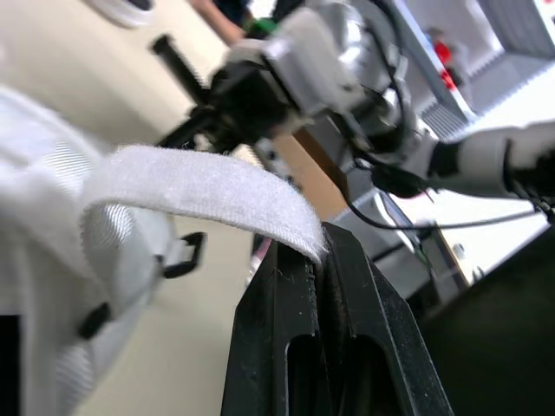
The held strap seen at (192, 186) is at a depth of 6.4 centimeters.
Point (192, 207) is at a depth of 6.2 centimeters.
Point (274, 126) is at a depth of 20.5 centimeters.
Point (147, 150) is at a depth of 7.1 centimeters.
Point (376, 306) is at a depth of 6.2 centimeters.
